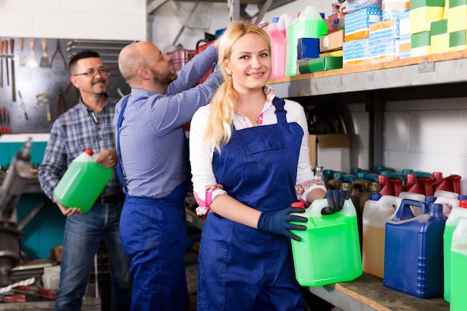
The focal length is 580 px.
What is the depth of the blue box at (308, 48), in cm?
242.0
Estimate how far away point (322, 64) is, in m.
2.24
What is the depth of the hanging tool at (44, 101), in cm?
492.2
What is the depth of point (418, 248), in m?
1.85
